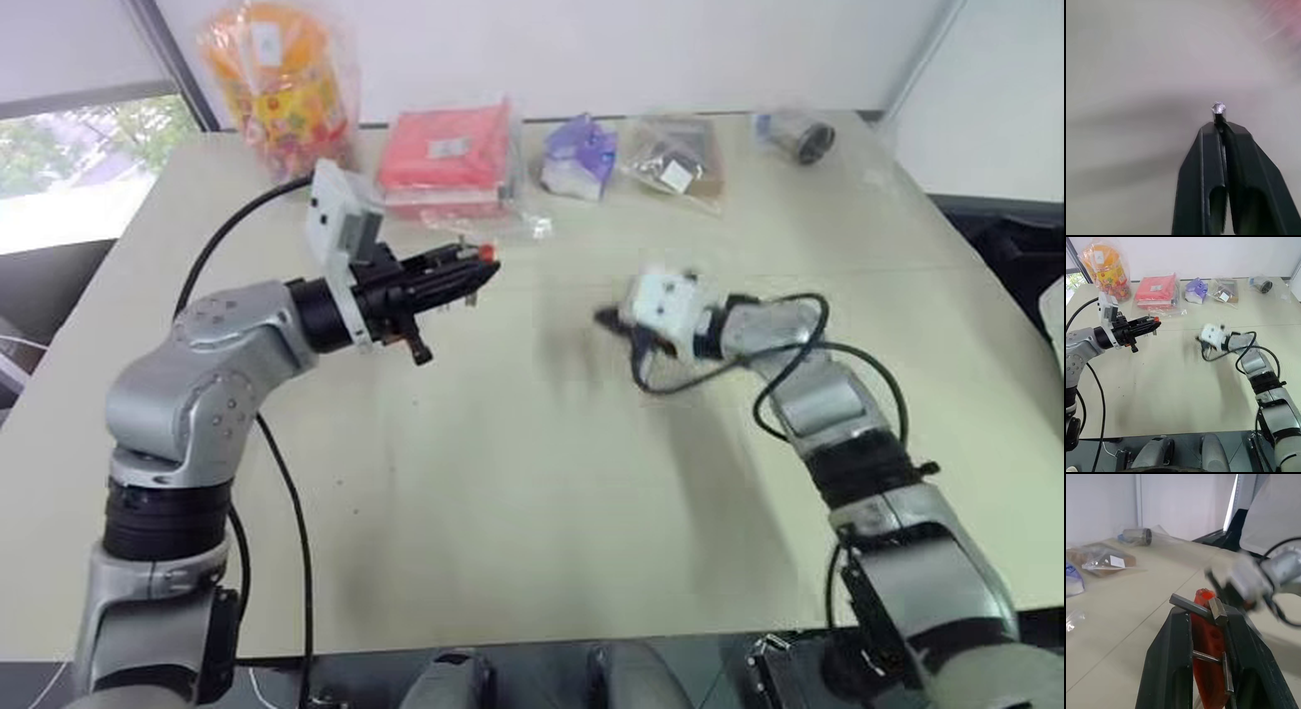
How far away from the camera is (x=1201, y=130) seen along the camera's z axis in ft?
0.27

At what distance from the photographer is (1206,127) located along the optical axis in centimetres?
8.7

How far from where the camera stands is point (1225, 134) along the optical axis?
80mm

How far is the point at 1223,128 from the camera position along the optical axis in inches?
3.35

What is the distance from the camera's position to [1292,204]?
2.28 inches

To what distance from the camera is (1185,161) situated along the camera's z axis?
0.223 feet

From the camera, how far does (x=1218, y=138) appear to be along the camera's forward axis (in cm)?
7.5

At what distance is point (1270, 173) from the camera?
0.206 ft

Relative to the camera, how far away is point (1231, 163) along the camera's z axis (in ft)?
0.23
